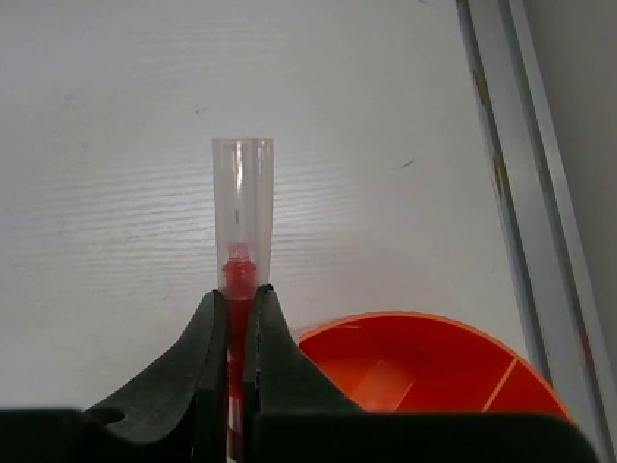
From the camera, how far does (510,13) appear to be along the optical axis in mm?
384

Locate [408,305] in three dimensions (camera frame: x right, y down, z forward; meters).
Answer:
(0.052, 0.039, 0.309)

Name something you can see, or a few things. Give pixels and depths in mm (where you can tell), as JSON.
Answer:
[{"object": "rail", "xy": [512, 138], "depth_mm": 365}, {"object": "pen", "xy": [242, 195]}, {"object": "cup", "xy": [437, 343], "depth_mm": 233}]

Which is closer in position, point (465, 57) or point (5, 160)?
point (5, 160)

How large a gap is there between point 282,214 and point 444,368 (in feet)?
0.364

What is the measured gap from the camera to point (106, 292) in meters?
0.272

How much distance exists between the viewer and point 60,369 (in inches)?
10.23

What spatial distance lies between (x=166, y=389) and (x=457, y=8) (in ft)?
1.130

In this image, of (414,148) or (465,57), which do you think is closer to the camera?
(414,148)

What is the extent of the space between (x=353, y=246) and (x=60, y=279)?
148 millimetres

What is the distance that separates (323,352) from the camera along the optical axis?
25.7 cm

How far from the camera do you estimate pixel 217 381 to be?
0.088 metres

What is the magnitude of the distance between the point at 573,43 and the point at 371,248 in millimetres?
198

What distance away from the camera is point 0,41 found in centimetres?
28.4

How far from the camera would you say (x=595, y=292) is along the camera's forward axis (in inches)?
14.65

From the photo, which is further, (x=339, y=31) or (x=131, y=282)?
(x=339, y=31)

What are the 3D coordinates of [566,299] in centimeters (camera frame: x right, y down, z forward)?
(15.5, 4.1, 35.9)

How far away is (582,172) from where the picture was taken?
376 mm
